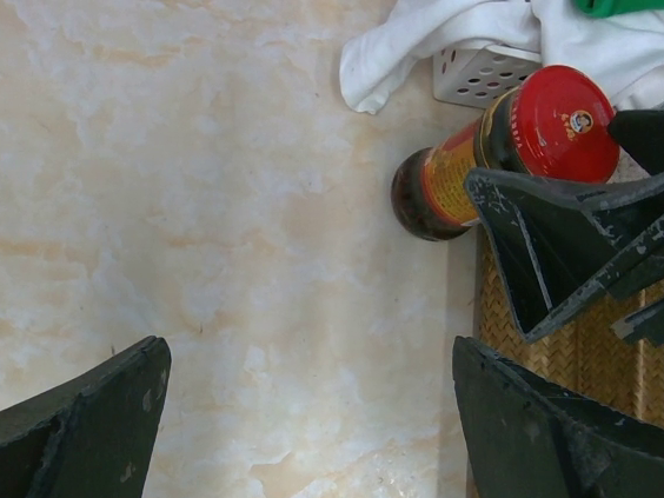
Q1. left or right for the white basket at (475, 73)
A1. Right.

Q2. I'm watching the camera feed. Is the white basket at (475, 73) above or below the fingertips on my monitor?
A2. Above.

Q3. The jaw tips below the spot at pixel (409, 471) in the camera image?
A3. No.

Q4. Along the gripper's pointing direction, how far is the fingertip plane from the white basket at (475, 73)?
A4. Approx. 25.4 centimetres.

